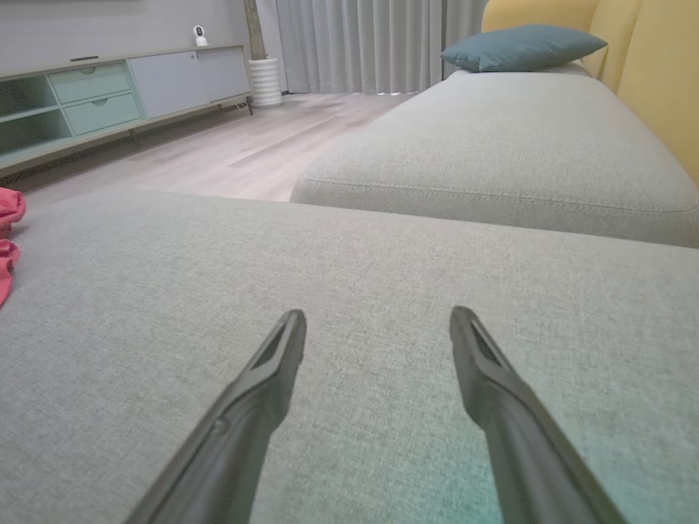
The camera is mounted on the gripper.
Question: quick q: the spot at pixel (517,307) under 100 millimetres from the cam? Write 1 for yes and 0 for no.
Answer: 0

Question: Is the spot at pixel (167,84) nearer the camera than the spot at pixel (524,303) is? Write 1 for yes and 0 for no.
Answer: 0

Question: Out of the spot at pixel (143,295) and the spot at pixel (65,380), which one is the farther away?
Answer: the spot at pixel (143,295)

